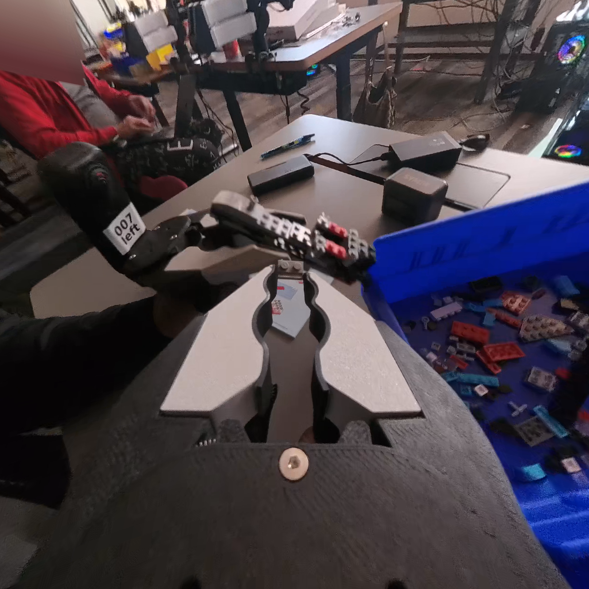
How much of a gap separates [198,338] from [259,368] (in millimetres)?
25

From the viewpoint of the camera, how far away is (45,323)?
0.929 feet

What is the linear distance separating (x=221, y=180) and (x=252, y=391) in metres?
0.59

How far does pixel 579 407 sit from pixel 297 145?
2.061 ft

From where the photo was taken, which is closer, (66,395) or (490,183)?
(66,395)

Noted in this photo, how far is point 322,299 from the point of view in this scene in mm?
108

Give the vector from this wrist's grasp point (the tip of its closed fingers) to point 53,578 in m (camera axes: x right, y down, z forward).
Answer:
(-0.037, 0.060, -0.114)

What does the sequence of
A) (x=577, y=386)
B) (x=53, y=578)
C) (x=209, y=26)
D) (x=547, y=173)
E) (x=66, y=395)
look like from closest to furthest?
(x=53, y=578) < (x=577, y=386) < (x=66, y=395) < (x=547, y=173) < (x=209, y=26)

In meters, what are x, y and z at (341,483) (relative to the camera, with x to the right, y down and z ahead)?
(0.009, 0.037, 0.048)

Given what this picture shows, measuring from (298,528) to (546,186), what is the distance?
1.734ft

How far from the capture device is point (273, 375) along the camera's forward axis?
0.926 ft

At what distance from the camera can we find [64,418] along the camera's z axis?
11.67 inches

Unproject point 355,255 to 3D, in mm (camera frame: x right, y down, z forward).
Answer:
(43, -28, 175)

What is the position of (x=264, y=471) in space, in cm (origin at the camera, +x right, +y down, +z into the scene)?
(-0.6, 3.5, 4.9)

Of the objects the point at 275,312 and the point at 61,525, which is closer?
the point at 61,525

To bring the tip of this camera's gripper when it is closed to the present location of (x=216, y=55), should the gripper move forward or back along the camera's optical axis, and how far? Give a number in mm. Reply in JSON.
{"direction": "forward", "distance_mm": 1152}

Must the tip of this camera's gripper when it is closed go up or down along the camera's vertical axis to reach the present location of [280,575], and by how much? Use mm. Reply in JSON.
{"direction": "down", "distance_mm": 58}

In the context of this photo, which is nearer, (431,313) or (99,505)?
(99,505)

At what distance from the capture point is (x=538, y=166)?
39.2cm

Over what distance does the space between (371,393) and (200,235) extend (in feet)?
0.70

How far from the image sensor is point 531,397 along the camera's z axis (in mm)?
220

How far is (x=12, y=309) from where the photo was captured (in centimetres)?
148.4

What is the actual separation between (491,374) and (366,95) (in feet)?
5.90

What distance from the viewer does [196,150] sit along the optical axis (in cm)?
107.2

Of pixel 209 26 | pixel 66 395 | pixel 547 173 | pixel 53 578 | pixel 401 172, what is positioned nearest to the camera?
pixel 53 578

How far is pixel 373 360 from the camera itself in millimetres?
79

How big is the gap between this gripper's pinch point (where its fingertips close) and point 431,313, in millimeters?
201
